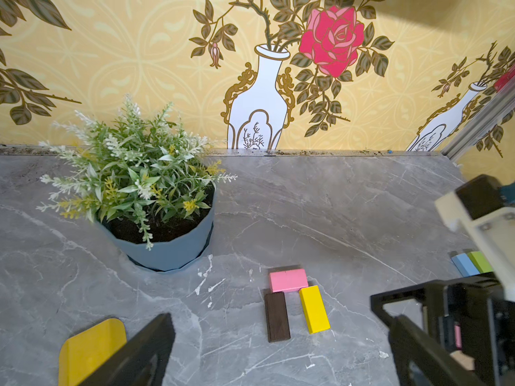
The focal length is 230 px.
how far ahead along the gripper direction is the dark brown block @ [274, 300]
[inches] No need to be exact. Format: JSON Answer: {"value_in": 7}
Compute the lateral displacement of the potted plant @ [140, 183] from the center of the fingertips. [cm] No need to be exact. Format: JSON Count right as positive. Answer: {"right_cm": -12}
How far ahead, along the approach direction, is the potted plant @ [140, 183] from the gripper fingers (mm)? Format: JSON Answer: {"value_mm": 126}
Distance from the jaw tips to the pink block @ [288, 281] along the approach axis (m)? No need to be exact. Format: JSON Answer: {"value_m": 0.21}
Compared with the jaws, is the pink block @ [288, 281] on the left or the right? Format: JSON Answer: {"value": "right"}
